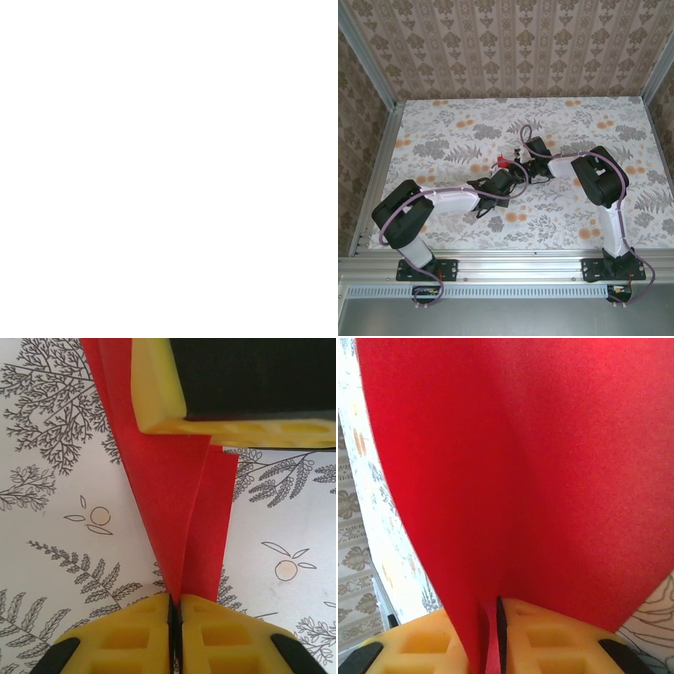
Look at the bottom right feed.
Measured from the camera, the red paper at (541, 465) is 7.0 centimeters away.
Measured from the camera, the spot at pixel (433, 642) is 6.9 centimeters away.
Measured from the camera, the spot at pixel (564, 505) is 6.7 centimeters away.
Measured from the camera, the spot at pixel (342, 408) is 37.7 centimeters away.
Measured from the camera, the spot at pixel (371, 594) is 68.5 centimeters away.
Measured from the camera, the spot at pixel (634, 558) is 5.6 centimeters away.
